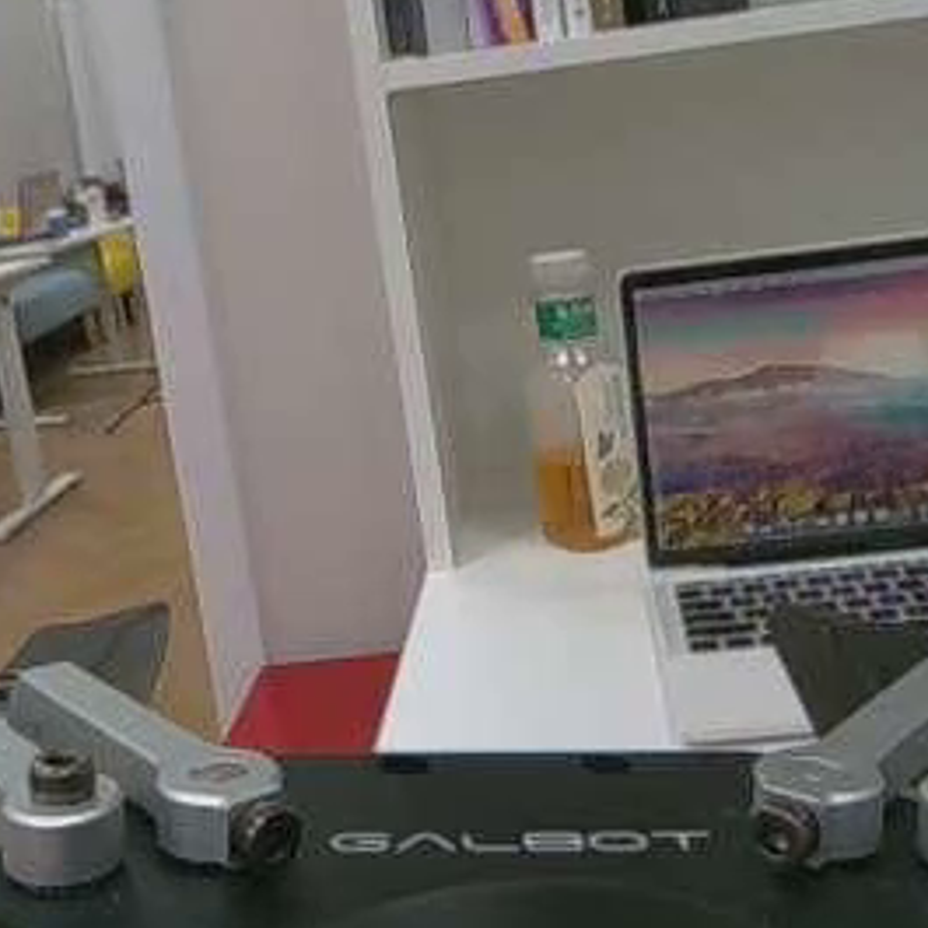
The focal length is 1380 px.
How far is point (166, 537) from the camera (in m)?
3.13
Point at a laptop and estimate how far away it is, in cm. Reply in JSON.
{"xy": [901, 428], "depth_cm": 78.1}
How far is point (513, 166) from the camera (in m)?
1.10
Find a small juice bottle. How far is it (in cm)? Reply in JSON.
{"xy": [583, 428], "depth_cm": 89.6}
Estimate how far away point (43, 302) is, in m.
5.54
